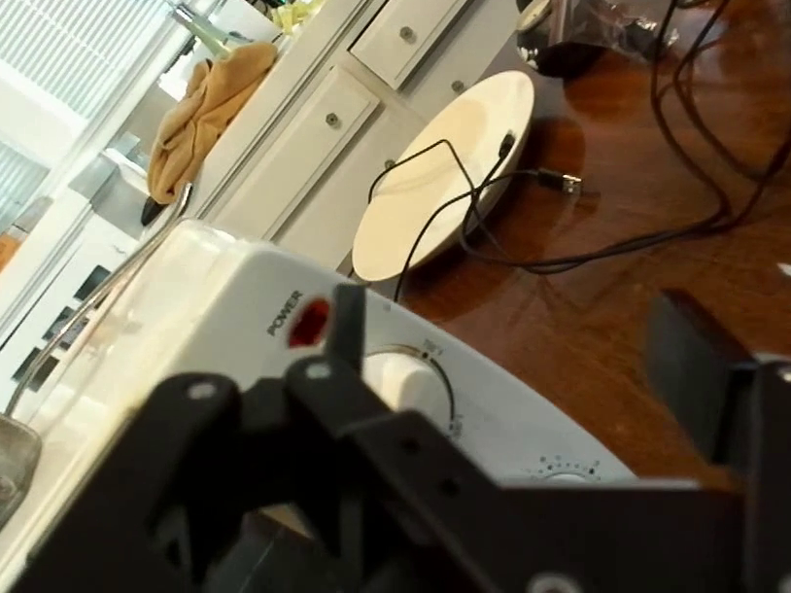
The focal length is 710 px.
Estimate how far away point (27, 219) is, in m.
1.723
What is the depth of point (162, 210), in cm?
172.3
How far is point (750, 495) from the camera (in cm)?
8.5
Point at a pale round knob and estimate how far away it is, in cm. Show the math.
Position in the image: (403, 380)
Edges: (376, 353), (448, 424)
Size in the image = √((448 - 376)² + (424 - 353)²) = 101 px
Real size ≈ 2.6 cm
Depth = focal length · real size / size in the image = 710 · 2.6 / 101 = 18.3 cm
